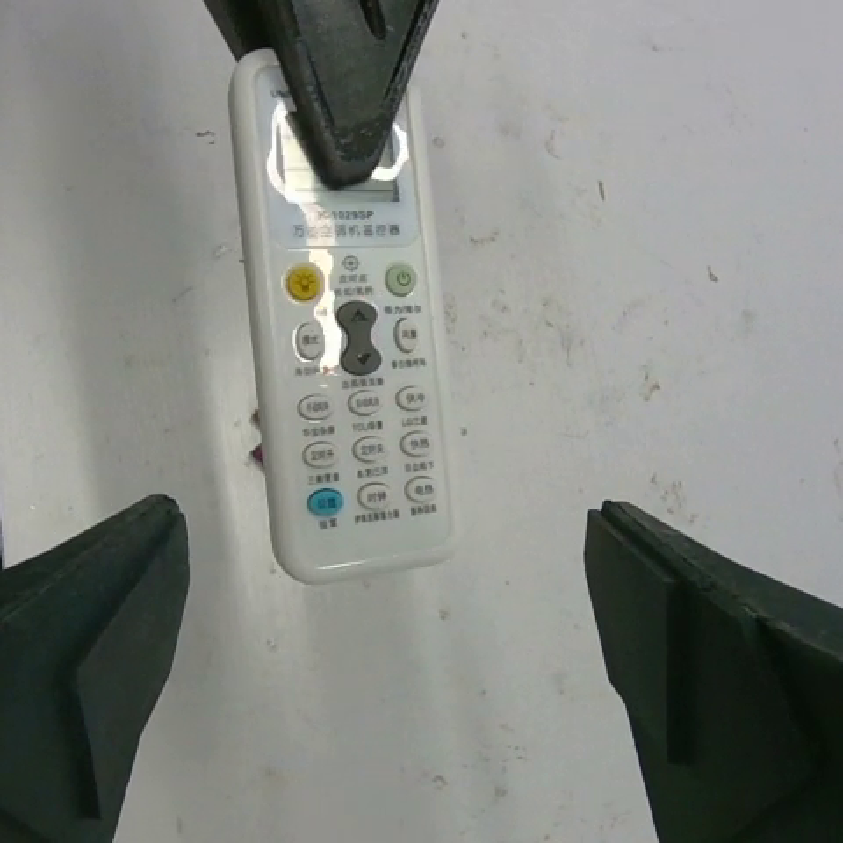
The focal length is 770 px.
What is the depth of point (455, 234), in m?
0.425
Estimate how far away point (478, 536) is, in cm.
39.6
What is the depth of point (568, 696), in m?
0.397
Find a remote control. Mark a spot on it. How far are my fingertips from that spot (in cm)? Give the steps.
Where the fingertips would meet: pixel (386, 514), depth ≈ 14.9 cm
Remote control: pixel (338, 244), depth ≈ 18.5 cm
Ahead = object depth - fingertip depth = 18.5 - 14.9 = 3.6 cm
Right of the fingertips ≈ -1.3 cm
Down from the fingertips ≈ -6.1 cm
Straight-line distance = √(ahead² + right² + down²) = √(3.6² + (-1.3)² + (-6.1)²) = 7.2 cm
